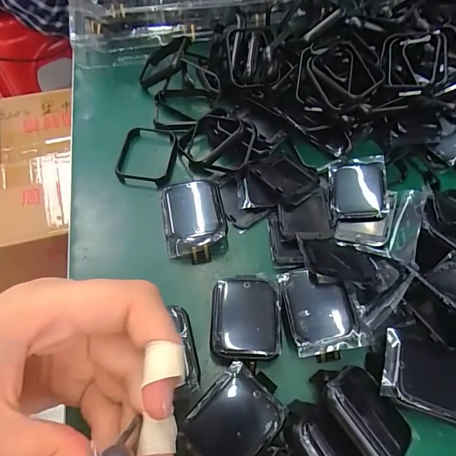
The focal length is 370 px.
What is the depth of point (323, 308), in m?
0.19
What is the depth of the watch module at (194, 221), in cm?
22.8
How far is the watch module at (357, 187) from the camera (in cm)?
23.7
